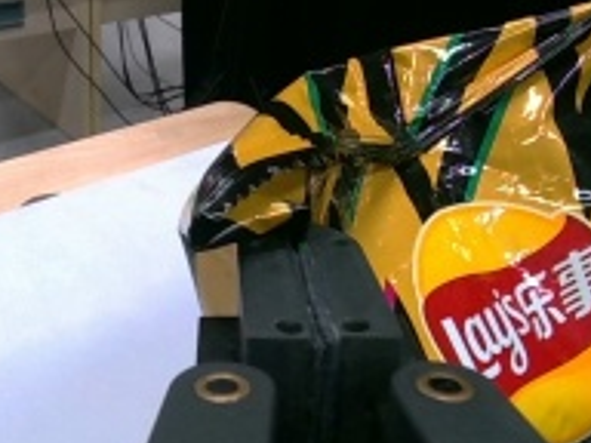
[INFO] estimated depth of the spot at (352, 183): 146 millimeters
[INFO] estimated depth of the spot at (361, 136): 151 millimeters
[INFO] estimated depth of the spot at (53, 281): 372 millimeters
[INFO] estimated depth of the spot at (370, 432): 82 millimeters
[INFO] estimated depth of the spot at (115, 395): 312 millimeters
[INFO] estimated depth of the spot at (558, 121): 158 millimeters
